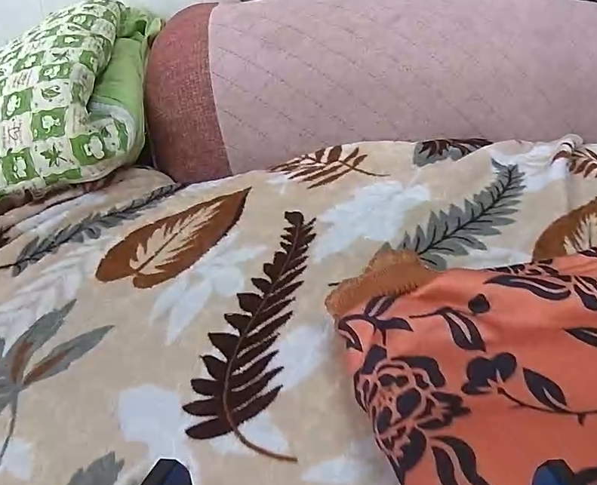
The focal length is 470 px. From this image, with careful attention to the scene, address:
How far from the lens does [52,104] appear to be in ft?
1.484

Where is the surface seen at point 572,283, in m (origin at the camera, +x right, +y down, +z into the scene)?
(0.149, 0.017, 0.221)

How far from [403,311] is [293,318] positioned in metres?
0.100

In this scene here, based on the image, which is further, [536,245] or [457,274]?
[536,245]

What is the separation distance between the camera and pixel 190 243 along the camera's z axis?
1.335 feet

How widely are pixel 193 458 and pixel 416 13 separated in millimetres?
565

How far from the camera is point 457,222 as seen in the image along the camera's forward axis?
373 millimetres

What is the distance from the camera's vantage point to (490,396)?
0.544 feet

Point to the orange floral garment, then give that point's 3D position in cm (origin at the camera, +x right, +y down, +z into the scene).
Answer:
(586, 378), at (12.0, 5.3, 16.0)

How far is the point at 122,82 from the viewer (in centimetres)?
55.1

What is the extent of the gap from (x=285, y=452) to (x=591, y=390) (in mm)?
150

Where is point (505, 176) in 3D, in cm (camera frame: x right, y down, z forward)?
(20.2, -7.3, 42.9)

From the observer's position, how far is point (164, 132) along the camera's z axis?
565 millimetres

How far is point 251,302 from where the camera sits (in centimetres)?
32.3

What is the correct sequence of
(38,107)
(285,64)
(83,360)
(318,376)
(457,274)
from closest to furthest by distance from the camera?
(457,274)
(318,376)
(83,360)
(38,107)
(285,64)

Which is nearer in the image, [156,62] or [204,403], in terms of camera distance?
[204,403]

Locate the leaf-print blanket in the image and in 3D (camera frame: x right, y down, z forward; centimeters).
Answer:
[73,302], at (-19.2, 4.2, 35.9)

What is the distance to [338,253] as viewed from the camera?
0.358m

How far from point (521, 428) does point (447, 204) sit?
27.7 cm
